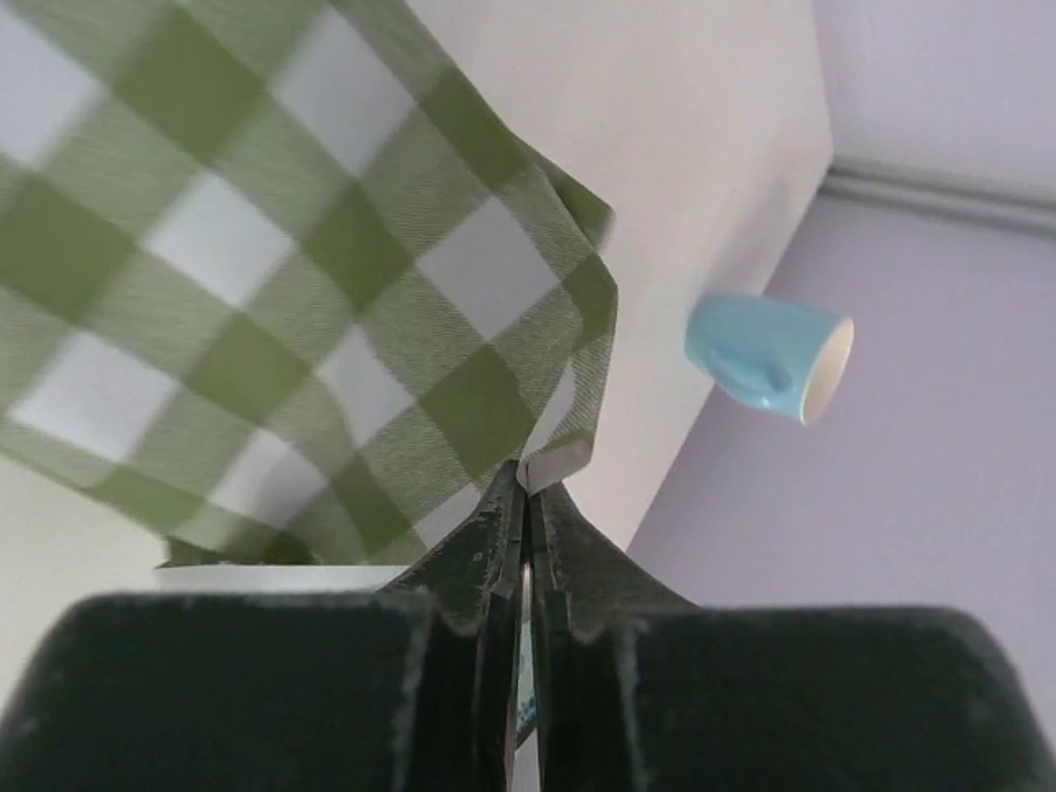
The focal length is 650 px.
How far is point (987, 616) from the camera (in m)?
0.490
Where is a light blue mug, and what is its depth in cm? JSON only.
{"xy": [776, 353], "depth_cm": 45.2}
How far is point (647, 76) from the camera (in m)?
0.353
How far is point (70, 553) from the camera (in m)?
0.216
